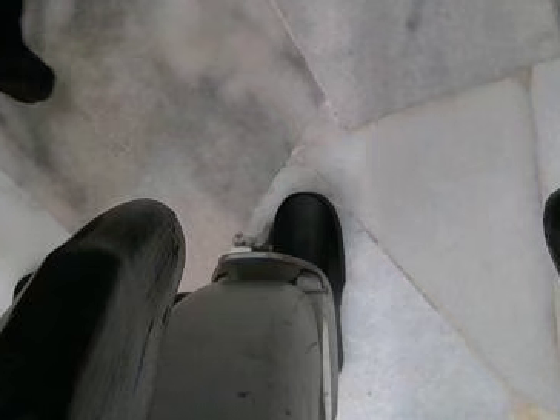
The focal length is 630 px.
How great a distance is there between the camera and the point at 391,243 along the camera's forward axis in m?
0.623

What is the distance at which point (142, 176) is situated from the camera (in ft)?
2.094

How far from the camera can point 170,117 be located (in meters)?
0.630

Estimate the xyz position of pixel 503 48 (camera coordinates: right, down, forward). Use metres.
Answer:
(0.217, -0.157, 0.597)

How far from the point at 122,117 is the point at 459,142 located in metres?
0.341

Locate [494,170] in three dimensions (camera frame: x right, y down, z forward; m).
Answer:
(0.210, -0.039, 0.609)

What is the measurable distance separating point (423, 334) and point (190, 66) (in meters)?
0.357

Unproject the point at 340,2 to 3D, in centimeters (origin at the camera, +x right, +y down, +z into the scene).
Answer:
(6.0, -20.6, 60.5)

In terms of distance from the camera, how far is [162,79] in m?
0.627

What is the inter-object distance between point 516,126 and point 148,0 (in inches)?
15.27

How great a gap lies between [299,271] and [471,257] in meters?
0.342

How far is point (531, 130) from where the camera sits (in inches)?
23.72

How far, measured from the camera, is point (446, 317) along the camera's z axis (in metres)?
0.626

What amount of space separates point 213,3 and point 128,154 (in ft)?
0.579

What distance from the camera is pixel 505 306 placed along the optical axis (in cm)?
62.0

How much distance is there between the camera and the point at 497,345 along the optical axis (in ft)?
2.049

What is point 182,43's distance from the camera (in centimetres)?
62.2

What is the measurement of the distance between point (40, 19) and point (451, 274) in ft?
1.624
